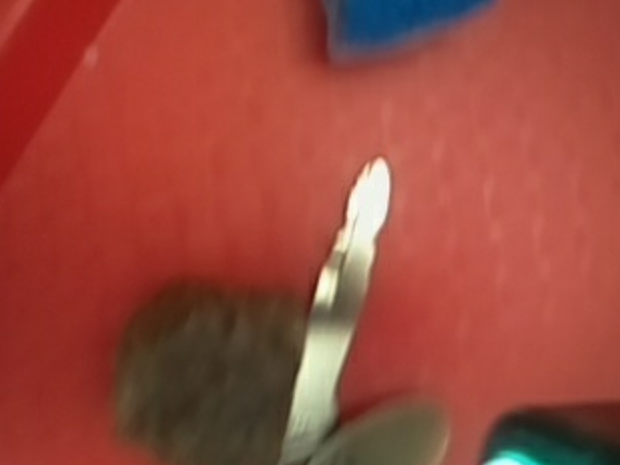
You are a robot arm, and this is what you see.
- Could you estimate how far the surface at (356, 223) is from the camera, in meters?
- 0.12 meters
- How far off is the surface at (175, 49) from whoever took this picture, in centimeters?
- 12 centimeters
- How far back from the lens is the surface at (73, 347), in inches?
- 5 inches
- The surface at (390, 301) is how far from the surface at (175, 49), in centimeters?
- 6 centimeters
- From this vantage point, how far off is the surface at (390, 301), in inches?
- 5 inches
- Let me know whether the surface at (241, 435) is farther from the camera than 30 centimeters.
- nope
